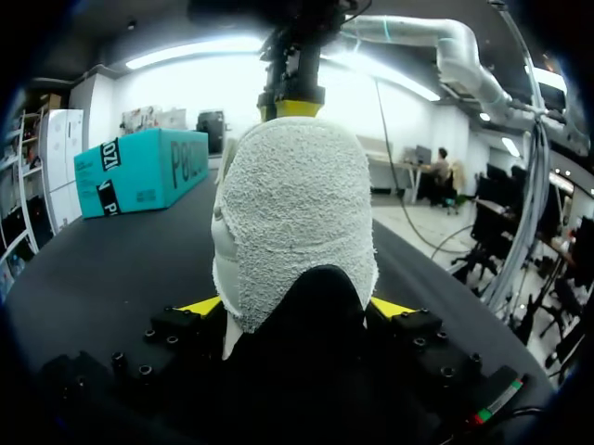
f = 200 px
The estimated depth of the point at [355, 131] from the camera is 3.1 m.
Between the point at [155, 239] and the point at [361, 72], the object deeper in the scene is the point at [361, 72].
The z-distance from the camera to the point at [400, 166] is 3.2 m.
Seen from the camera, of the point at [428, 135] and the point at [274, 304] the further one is the point at [428, 135].
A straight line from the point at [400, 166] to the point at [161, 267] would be 3.9 m long.
